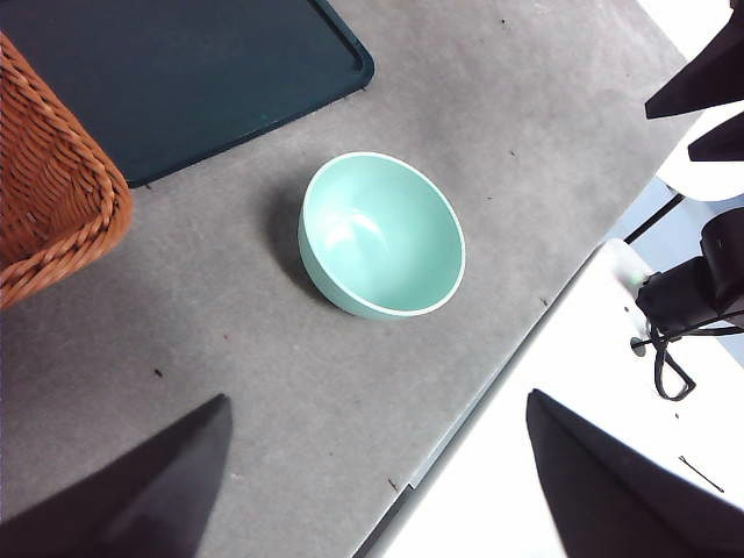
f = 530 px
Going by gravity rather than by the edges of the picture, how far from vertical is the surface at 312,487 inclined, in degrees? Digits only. 90
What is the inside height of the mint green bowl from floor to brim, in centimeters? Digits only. 5.2
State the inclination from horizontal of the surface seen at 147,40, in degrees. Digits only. 1
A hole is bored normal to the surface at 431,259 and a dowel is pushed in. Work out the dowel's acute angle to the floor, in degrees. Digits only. 26
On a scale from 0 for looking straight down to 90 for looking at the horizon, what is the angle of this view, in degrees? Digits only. 36
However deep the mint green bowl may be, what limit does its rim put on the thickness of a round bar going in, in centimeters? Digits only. 11.3
